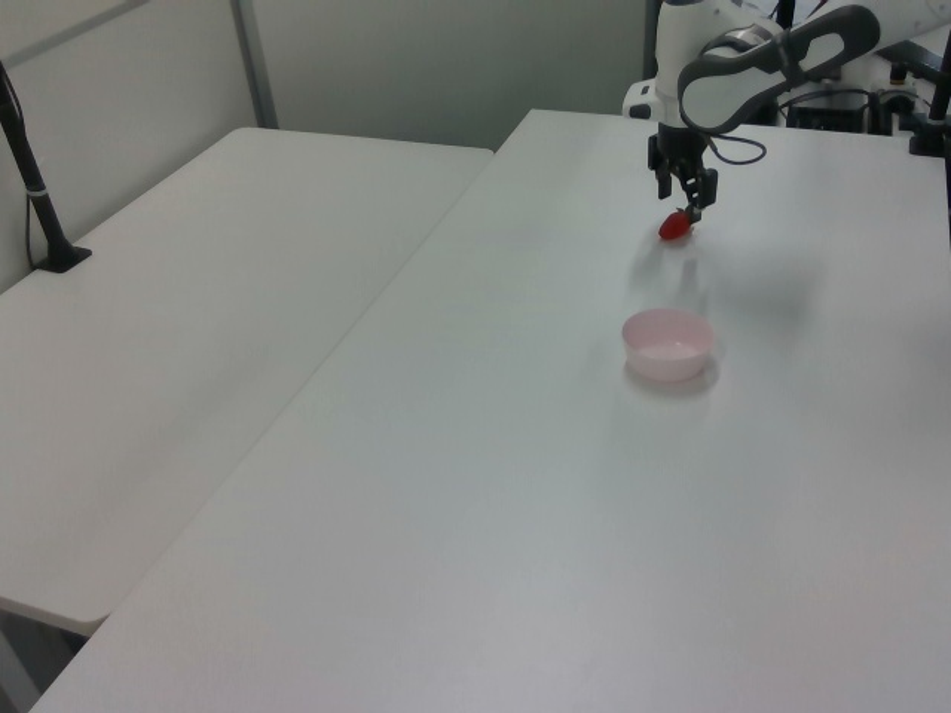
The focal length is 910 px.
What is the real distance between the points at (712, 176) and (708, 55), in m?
0.227
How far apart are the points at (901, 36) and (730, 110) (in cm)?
20.2
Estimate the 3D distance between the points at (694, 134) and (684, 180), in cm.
8.1
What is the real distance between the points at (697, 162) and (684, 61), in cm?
17.3
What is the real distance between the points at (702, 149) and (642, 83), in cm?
12.9
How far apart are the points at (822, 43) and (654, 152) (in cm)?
41.0
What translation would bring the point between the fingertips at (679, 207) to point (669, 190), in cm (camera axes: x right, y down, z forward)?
-1.2, -3.0, 2.1
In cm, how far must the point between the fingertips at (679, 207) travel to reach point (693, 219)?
4.6
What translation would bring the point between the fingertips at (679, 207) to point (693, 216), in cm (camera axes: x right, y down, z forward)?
1.1, 2.0, -4.1
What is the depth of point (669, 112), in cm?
127.5
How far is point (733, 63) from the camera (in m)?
1.093
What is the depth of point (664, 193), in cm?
145.8
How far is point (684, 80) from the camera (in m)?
1.146
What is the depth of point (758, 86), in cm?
108.8
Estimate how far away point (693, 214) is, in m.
1.395
